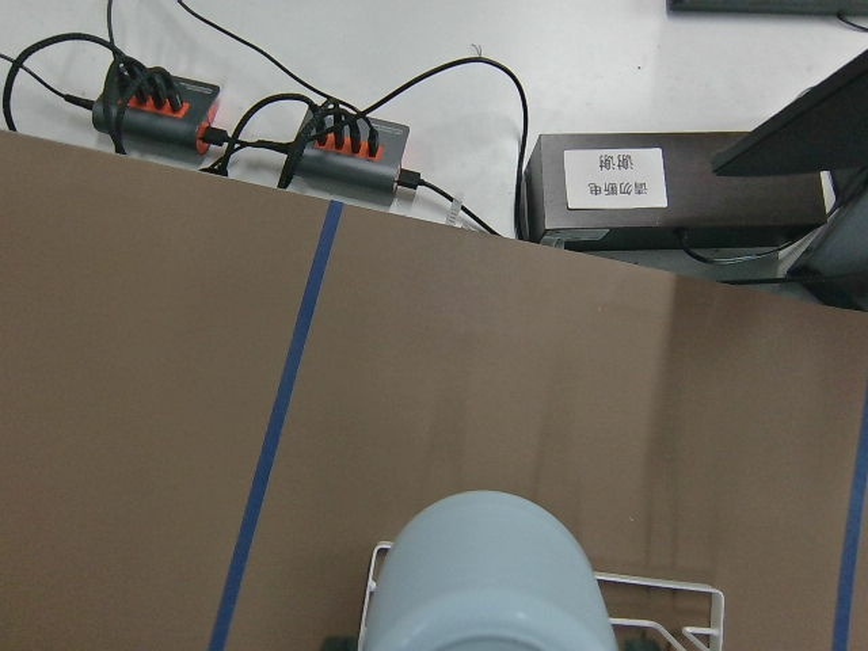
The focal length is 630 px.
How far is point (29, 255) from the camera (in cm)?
44.1
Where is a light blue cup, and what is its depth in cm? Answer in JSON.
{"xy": [483, 573], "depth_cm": 15.0}
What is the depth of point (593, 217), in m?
0.49
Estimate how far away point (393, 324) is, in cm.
43.9
